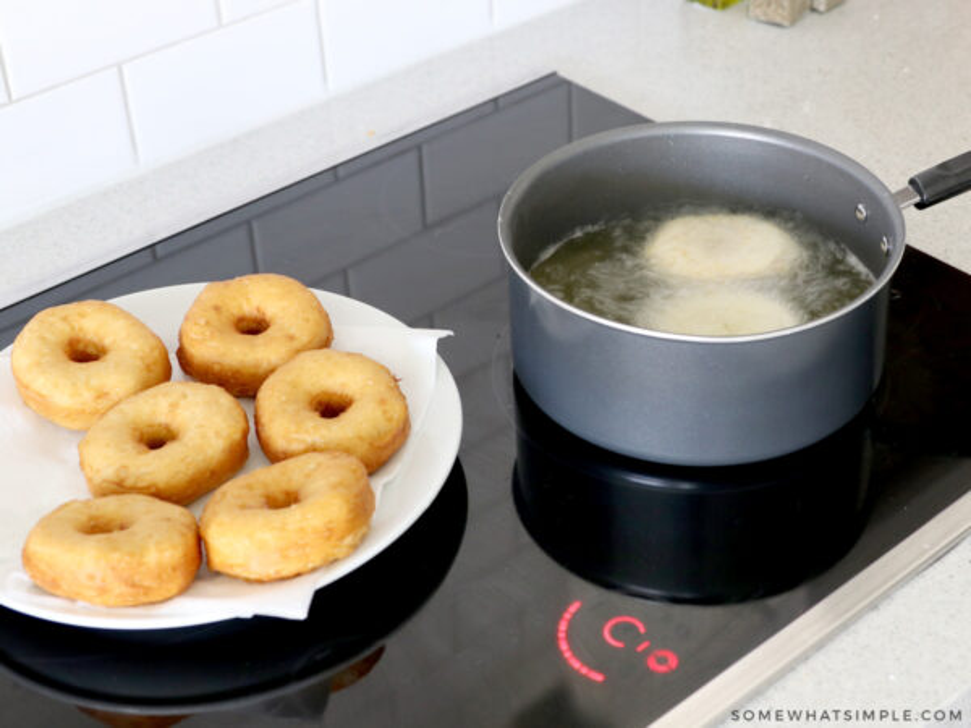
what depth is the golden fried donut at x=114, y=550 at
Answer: 93.4 cm
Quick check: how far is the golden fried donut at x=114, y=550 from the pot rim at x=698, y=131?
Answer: 40.9 cm
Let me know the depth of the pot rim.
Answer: 114.1 cm
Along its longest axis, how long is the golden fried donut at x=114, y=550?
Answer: 8.0 cm
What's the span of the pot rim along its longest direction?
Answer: 21.7 cm
